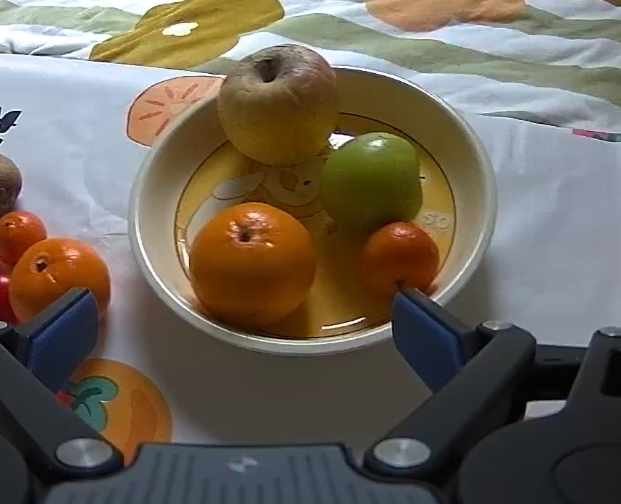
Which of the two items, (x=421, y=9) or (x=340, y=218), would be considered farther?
(x=421, y=9)

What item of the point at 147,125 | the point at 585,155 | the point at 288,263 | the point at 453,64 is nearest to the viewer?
the point at 288,263

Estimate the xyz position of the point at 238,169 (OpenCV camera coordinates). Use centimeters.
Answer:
(-4.5, -5.1, 33.4)

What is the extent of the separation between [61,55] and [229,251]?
722 millimetres

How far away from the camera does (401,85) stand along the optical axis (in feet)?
1.068

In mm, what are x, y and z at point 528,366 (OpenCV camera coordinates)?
(39, 21, 89)

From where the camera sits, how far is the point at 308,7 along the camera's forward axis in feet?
2.459

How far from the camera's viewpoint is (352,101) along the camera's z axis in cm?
34.5

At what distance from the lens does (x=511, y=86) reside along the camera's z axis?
621 millimetres

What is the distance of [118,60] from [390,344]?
65.9 cm

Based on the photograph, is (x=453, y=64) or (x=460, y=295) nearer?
(x=460, y=295)

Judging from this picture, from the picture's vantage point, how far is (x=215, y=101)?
332 mm

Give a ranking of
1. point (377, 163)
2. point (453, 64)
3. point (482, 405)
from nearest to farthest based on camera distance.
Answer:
point (482, 405)
point (377, 163)
point (453, 64)

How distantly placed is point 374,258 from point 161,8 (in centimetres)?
76.1

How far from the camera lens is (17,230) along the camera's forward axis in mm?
292

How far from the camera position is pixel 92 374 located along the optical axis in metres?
0.267

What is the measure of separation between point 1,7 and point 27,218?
3.020 feet

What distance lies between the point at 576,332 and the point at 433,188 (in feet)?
0.386

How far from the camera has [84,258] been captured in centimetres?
26.5

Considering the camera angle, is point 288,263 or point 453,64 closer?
point 288,263

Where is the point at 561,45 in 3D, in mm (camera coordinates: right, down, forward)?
(363, -273, 662)

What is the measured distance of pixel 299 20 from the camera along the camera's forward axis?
2.351ft

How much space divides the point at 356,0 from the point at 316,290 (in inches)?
24.22
